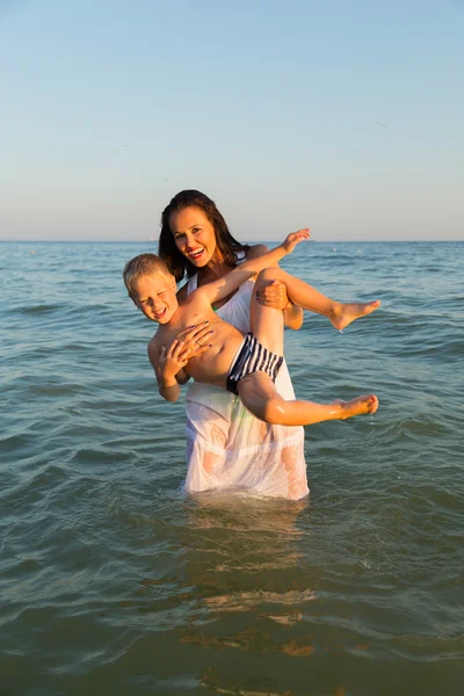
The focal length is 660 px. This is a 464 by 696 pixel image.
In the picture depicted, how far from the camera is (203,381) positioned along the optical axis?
436 cm

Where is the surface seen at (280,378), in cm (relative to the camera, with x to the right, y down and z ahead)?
(32, 21, 439)

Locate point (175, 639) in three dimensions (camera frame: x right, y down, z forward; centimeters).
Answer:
(-26, 136, 305)

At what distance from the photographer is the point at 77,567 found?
3.79 m

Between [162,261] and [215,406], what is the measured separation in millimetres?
1070

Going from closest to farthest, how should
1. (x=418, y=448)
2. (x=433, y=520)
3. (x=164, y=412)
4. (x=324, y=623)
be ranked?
(x=324, y=623) → (x=433, y=520) → (x=418, y=448) → (x=164, y=412)

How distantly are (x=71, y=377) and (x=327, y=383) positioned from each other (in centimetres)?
332

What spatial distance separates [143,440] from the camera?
6254mm

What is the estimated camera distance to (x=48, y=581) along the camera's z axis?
11.9ft

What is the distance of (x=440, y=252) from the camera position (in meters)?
50.9

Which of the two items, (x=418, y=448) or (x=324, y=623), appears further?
(x=418, y=448)

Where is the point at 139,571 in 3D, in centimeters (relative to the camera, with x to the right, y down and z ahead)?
(-52, 127, 372)

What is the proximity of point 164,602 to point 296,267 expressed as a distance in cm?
2781

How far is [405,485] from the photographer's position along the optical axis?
4914 mm

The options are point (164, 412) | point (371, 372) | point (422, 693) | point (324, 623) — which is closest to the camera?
point (422, 693)

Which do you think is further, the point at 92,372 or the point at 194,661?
the point at 92,372

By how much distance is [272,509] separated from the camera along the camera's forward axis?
174 inches

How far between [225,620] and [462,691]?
1102 mm

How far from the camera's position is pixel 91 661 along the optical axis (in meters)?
2.92

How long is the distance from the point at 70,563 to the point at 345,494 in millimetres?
2047

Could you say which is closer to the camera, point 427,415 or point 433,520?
point 433,520

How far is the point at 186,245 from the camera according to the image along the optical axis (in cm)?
445

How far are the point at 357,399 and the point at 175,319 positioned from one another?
4.52 feet
